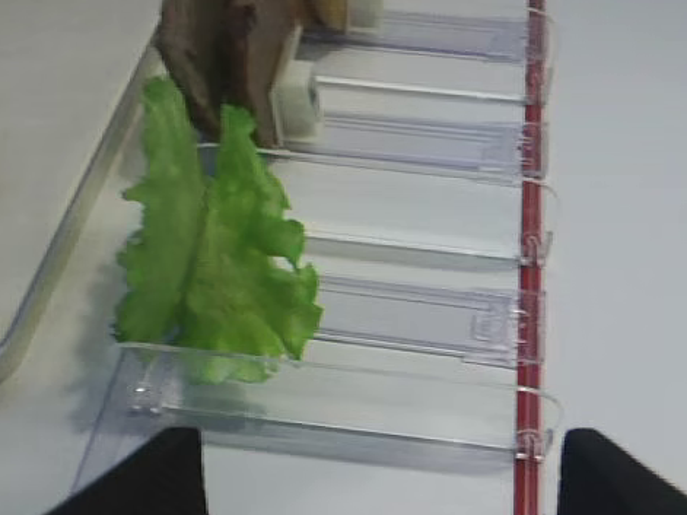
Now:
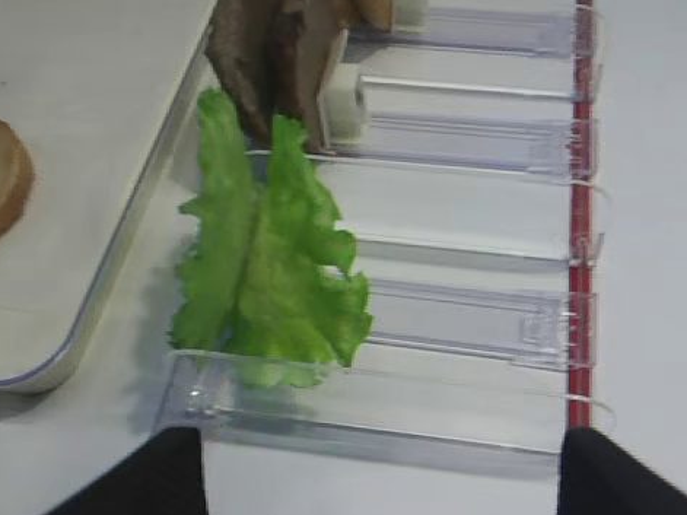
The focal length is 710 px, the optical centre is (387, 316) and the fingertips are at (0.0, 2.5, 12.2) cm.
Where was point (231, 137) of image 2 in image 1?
[178, 125]
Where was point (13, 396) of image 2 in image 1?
out of view
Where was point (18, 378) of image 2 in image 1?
out of view
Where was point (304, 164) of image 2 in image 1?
[252, 153]
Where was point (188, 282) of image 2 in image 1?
[131, 270]
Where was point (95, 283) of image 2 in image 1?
[38, 277]
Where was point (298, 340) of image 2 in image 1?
[247, 334]
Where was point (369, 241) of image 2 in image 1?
[323, 239]
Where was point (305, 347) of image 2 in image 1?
[254, 341]
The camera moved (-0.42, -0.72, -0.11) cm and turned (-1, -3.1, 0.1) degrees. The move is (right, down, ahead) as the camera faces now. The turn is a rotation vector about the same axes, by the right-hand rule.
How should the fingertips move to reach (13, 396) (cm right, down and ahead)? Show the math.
Same point in image 1: out of view, so can't triangulate
Depth by eye ≈ 32.8 cm
Right of the camera ≈ -17.1 cm
Down from the camera ≈ 3.6 cm
From the fingertips = (right, down, depth) - fingertips = (-17.1, 3.6, 32.8) - (0.0, 2.5, 12.2) = (-17.1, 1.1, 20.6) cm
Would the fingertips close on that exact spot? no
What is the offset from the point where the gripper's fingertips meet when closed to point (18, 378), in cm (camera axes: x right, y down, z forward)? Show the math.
Same point in image 1: out of view, so can't triangulate
Depth by eye ≈ 30.6 cm
Right of the camera = (x - centre x) × depth / focal length = (18 - 387) × 30.6 / 710 = -15.9 cm
Down from the camera = (y - centre y) × depth / focal length = (378 - 316) × 30.6 / 710 = 2.7 cm
From the fingertips = (right, down, depth) - fingertips = (-15.9, 2.7, 30.6) - (0.0, 2.5, 12.2) = (-15.9, 0.2, 18.4) cm
Would the fingertips close on that exact spot? no
